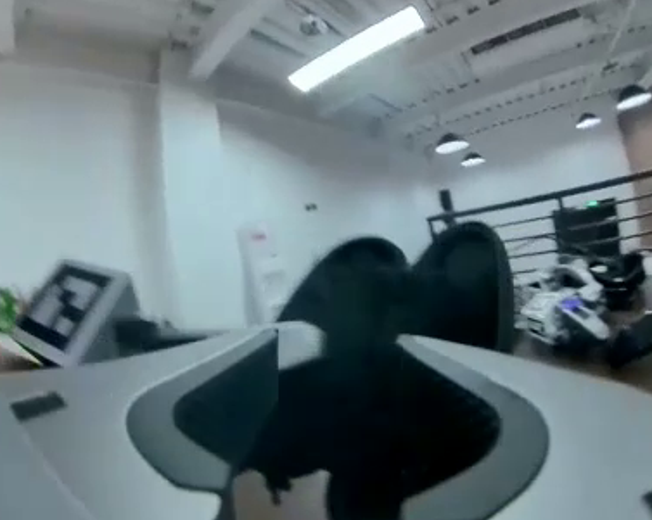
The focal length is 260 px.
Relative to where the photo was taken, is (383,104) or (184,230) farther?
(383,104)

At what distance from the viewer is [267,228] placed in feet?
7.95

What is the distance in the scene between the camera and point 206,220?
198.9 cm

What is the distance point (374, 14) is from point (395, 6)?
0.692ft

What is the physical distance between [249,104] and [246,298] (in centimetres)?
206.2

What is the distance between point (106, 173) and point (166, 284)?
3.253 feet

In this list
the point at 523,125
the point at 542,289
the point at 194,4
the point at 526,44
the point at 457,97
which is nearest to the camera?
the point at 542,289

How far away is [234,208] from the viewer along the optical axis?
2440 mm

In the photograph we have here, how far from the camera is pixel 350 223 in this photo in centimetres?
378.5

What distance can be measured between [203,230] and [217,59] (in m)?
1.41

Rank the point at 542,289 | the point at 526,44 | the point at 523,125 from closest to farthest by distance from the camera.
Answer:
the point at 542,289
the point at 526,44
the point at 523,125

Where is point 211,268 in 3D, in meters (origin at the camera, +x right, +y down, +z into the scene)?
(-0.915, 0.091, 2.039)

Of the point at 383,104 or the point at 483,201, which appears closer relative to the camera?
the point at 383,104

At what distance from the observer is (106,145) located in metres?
1.55

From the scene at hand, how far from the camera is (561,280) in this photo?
0.56m

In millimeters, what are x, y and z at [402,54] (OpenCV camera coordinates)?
(866, -2252, 2255)

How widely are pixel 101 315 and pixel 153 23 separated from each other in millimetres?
2591

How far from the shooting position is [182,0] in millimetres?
1192

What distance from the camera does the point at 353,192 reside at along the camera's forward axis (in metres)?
3.89

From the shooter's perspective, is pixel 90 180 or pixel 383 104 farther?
pixel 383 104

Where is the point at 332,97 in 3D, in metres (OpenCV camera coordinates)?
(0.087, -2.098, 2.952)

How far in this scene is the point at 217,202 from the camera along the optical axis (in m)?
2.06
